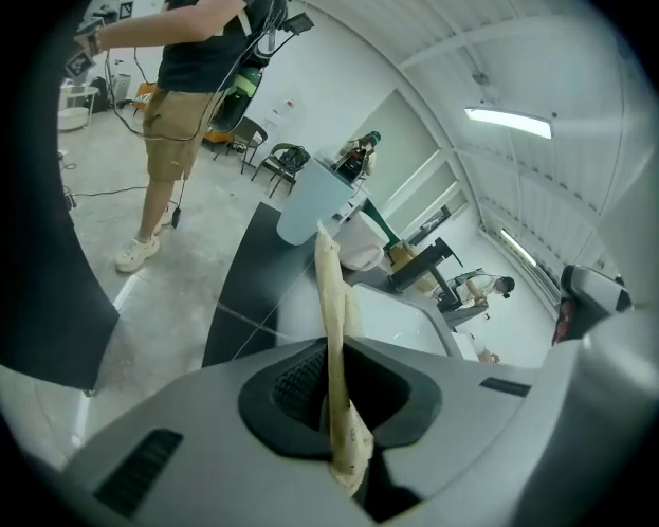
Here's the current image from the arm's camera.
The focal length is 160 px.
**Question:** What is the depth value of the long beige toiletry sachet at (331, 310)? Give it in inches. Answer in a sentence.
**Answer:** From the viewpoint of this photo, the long beige toiletry sachet at (331, 310) is 3.9 inches away.

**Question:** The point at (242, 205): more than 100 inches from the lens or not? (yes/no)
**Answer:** no

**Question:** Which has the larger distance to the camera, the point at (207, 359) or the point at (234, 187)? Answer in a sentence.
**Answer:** Between the point at (207, 359) and the point at (234, 187), the more distant from the lens is the point at (234, 187).

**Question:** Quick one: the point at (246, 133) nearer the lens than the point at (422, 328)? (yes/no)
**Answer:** no

